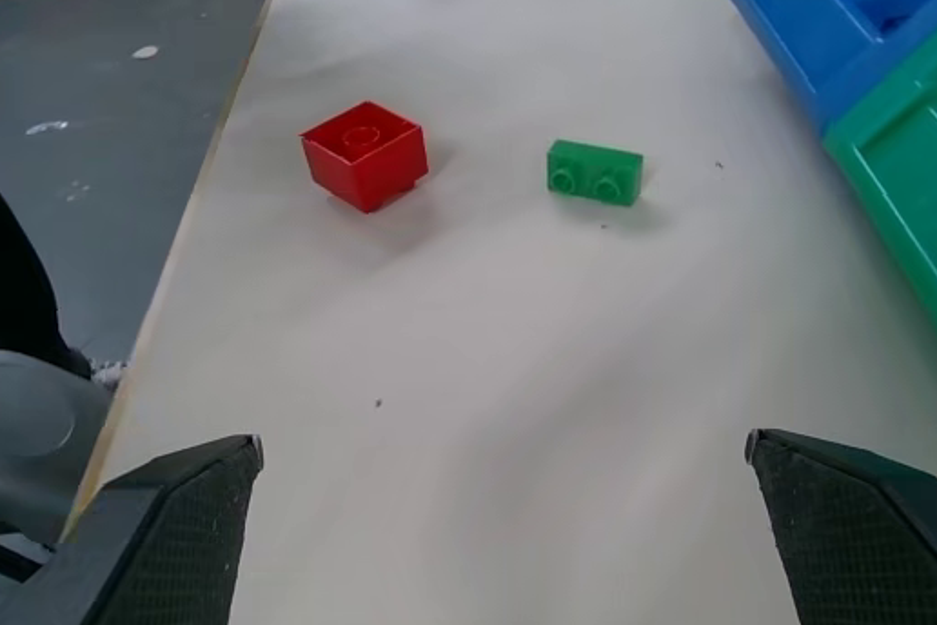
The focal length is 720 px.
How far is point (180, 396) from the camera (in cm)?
21.6
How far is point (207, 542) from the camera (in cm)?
8.2
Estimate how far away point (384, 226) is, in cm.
26.8
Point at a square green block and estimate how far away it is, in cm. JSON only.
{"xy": [603, 175], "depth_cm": 24.6}
